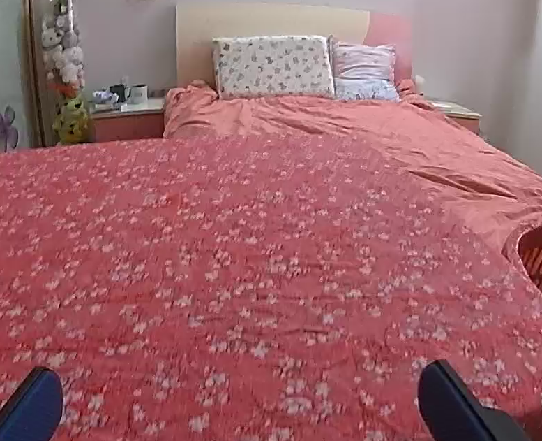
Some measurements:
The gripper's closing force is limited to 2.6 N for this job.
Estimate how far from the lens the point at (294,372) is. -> 261 mm
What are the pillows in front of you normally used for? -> Resting the head while sleeping
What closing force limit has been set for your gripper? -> My gripper's closing force is limited to 2.6 N.
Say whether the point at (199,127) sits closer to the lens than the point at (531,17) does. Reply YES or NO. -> YES
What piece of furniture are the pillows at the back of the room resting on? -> Bed
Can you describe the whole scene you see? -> A red surface with small pale flowers fills most of the view, with two dark gripper tips at the bottom corners. Behind it is a bed with coral bedding, pillows and a pale headboard with a pink section. Bedside tables stand on either side, and plush toys hang at the left.
